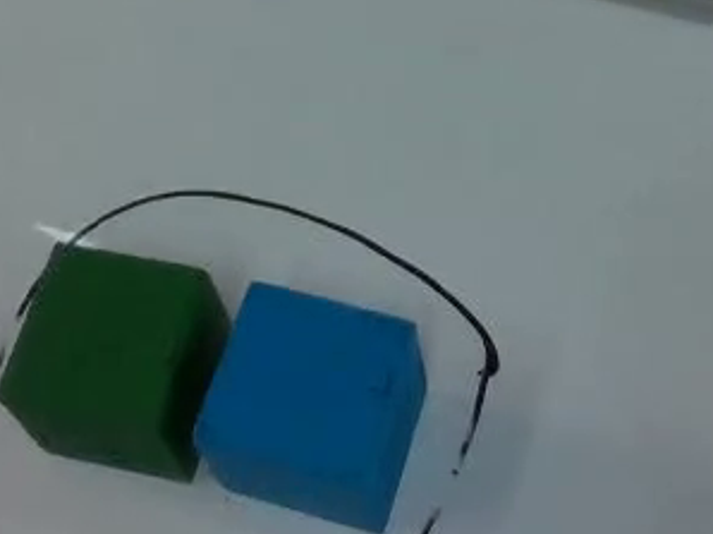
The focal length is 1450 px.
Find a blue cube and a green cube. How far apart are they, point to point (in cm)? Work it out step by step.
Blue cube: pixel (314, 401), depth ≈ 39.3 cm
Green cube: pixel (123, 336), depth ≈ 41.1 cm
Offset across the image ≈ 5.6 cm
Depth offset = 41.1 - 39.3 = 1.8 cm
Straight-line distance = √(offset across the image² + depth offset²) = √(5.6² + 1.8²) = 5.9 cm
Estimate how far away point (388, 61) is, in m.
0.510
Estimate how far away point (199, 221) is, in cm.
48.7
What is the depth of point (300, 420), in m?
0.390
